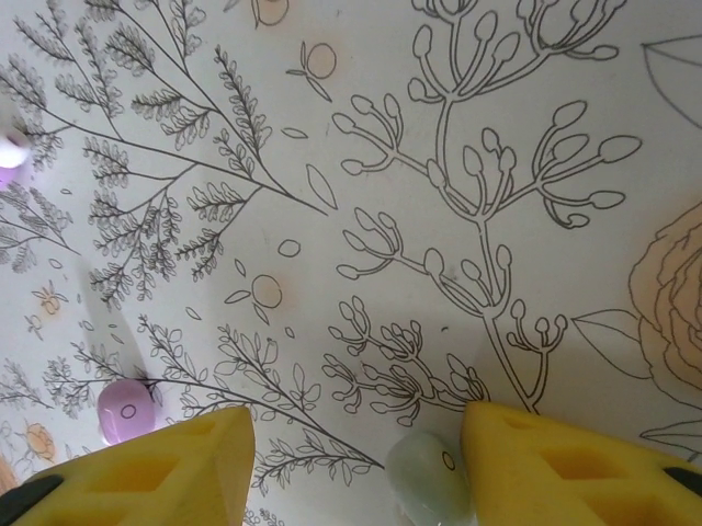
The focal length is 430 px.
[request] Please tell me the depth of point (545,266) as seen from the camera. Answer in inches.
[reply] The range from the camera to point (545,266) is 3.1 inches.
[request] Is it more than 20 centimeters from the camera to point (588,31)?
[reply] No
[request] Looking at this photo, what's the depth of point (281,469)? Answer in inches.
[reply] From the viewpoint of this photo, point (281,469) is 4.7 inches away.
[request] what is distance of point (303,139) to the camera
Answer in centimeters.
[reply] The range from the camera to point (303,139) is 9.4 centimeters.
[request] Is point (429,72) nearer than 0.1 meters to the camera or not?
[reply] Yes
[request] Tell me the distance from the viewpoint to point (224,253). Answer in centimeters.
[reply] Point (224,253) sits 11.1 centimeters from the camera.
